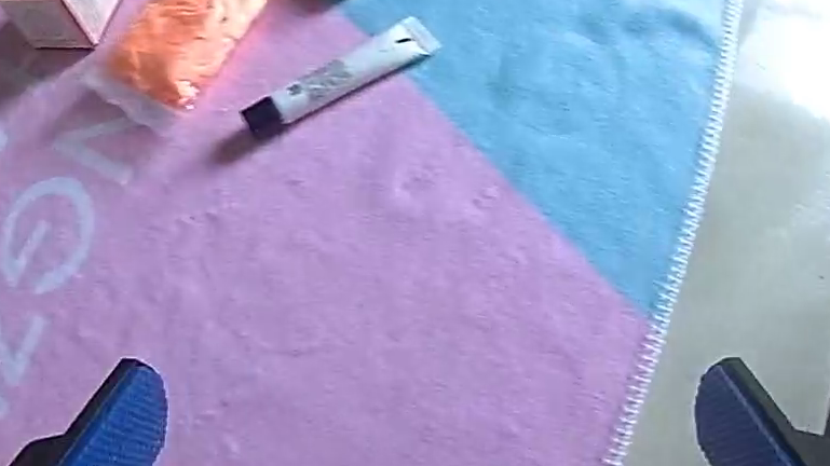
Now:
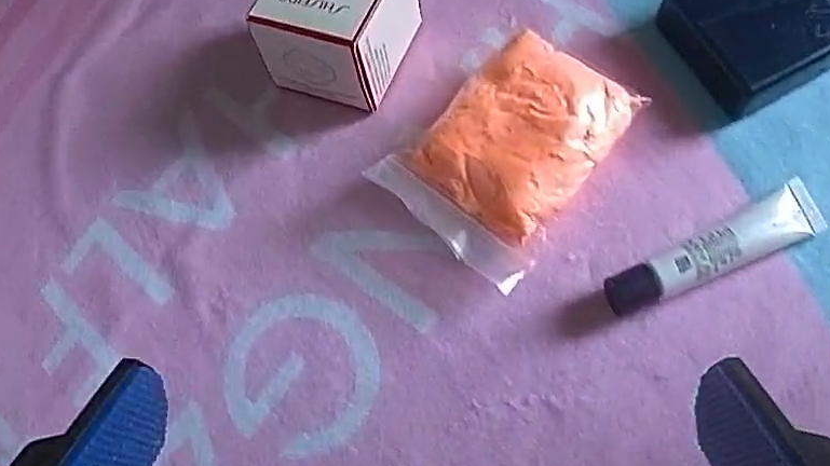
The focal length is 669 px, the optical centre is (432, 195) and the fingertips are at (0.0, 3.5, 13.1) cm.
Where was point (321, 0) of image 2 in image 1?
out of view
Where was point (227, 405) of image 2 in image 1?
[1, 267]
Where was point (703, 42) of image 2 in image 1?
out of view
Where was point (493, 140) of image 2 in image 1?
[156, 38]
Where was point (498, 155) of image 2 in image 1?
[159, 46]
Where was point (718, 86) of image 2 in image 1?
out of view
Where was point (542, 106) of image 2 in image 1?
[189, 7]
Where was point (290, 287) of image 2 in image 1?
[39, 176]
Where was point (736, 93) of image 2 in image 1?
out of view
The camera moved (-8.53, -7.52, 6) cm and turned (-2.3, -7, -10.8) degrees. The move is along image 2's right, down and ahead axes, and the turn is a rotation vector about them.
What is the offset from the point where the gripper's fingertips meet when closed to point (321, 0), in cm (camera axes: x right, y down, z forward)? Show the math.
Match in image 1: out of view, so can't triangulate
Estimated depth ~ 20.1 cm
Right of the camera ~ -3.5 cm
Down from the camera ~ -6.1 cm
From the fingertips = (right, down, depth) - fingertips = (-3.5, -6.1, 20.1) - (0.0, 3.5, 13.1) = (-3.5, -9.6, 7.0) cm
Is that point where the fingertips would close? no
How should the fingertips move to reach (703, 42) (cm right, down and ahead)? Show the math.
Match in image 1: out of view, so can't triangulate
Estimated depth ~ 21.1 cm
Right of the camera ~ 9.3 cm
Down from the camera ~ -5.2 cm
From the fingertips = (right, down, depth) - fingertips = (9.3, -5.2, 21.1) - (0.0, 3.5, 13.1) = (9.3, -8.7, 8.0) cm
Is that point where the fingertips would close? no
